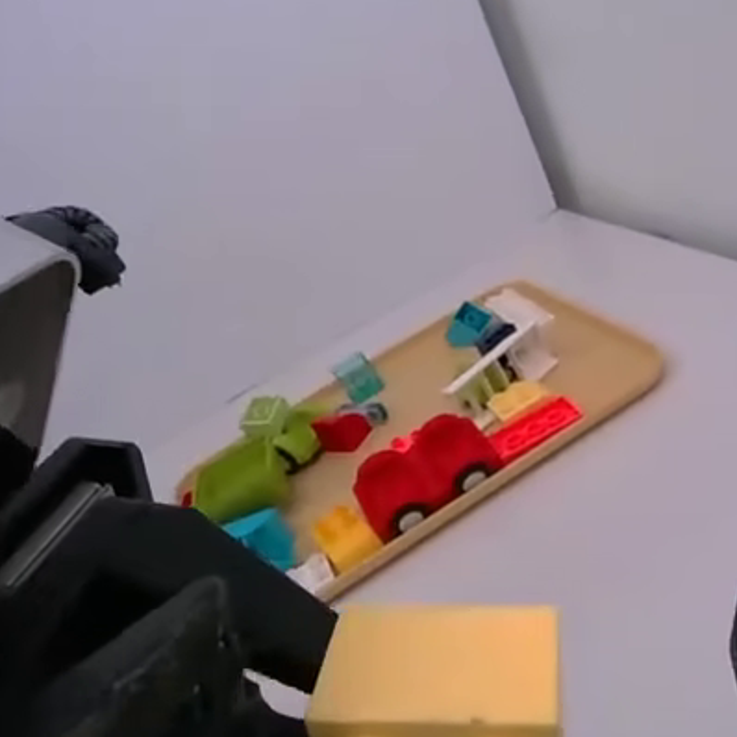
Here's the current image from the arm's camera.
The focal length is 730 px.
For alignment with the small yellow block at (x=343, y=536), would you move the gripper left or right?
Answer: left
Please say distance from gripper finger tip until the red wheeled car. [centimetres]
Answer: 39.7 cm
Along the tool's pointing axis, how far past the tip is the small yellow block at (x=343, y=536), in centimetres?
Answer: 30.4 cm
